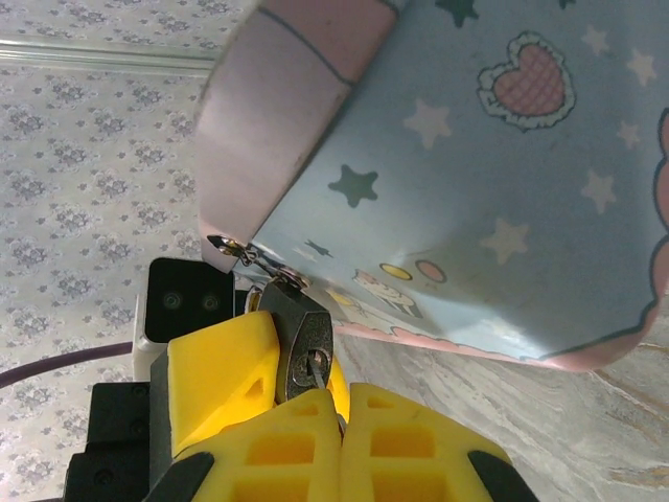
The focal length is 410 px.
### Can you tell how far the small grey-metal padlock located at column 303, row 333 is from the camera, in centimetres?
Measured from the camera, the small grey-metal padlock located at column 303, row 333 is 10.8 cm away.

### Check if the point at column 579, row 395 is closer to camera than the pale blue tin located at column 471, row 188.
No

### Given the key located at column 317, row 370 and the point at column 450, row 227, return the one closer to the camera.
Between the key located at column 317, row 370 and the point at column 450, row 227, the one more in the foreground is the point at column 450, row 227.

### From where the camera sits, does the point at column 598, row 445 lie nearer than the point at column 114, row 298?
Yes

